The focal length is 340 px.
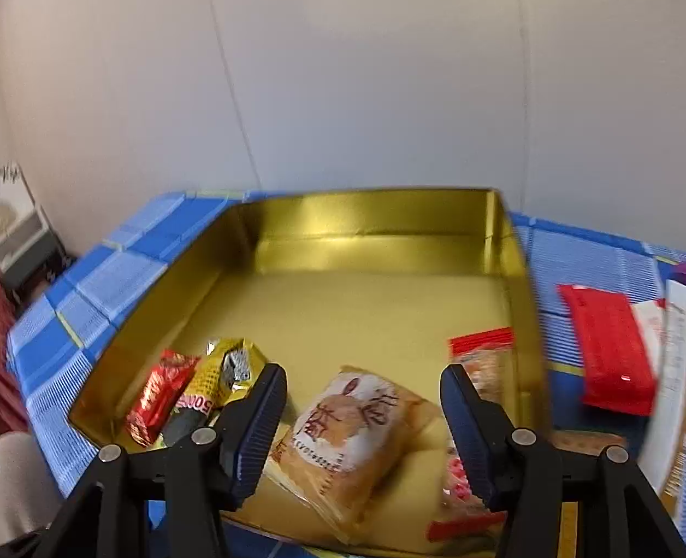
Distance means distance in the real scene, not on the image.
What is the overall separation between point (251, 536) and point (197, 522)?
0.124m

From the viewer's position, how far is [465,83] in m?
0.287

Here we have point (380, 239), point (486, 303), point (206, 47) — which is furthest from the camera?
point (206, 47)

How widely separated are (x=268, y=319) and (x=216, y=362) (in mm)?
79

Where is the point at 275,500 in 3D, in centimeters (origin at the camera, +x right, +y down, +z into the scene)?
(-3.9, 12.2, 15.3)

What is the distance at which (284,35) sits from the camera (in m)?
0.331

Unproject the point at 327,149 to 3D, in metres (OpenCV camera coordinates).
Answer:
(-0.022, -0.170, 0.420)

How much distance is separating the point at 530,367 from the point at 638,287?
0.169 m

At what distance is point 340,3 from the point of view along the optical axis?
0.911 ft

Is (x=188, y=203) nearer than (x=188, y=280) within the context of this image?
No

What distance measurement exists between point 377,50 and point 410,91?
0.060 metres

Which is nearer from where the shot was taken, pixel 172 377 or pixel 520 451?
pixel 520 451

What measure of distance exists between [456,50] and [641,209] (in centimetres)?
26.8

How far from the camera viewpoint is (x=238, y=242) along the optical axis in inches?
14.30

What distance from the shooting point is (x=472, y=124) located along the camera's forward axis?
1.027 feet

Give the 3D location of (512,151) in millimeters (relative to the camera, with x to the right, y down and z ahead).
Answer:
(181, -139, 311)

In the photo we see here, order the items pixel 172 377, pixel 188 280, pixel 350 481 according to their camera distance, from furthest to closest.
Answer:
pixel 188 280
pixel 172 377
pixel 350 481

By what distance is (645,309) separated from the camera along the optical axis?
175 millimetres

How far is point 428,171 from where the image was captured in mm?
376

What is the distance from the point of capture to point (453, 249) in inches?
11.42

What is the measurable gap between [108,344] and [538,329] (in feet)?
0.918

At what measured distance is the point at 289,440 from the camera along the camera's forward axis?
164 millimetres

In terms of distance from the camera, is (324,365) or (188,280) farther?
(188,280)
